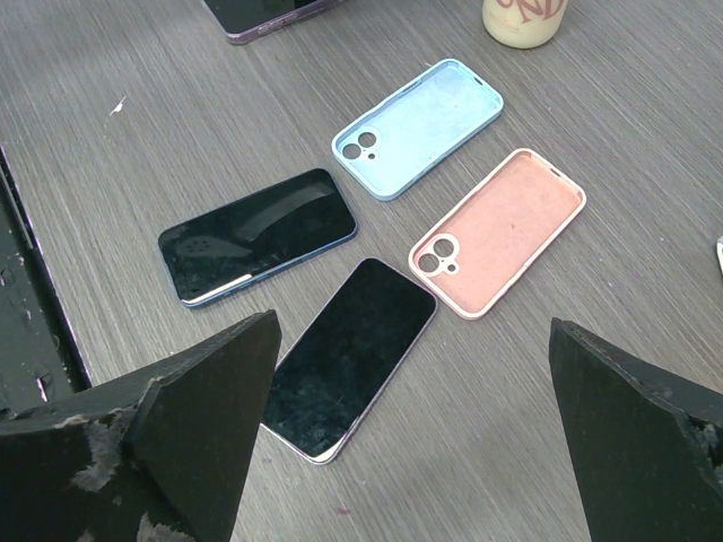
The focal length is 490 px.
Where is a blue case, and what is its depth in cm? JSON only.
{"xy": [436, 112], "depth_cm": 44.0}
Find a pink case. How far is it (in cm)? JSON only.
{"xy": [503, 225], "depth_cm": 40.1}
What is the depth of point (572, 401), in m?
0.127
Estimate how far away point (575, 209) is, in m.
0.408
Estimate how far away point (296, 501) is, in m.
0.324
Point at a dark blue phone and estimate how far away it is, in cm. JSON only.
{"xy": [226, 248], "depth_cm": 38.2}
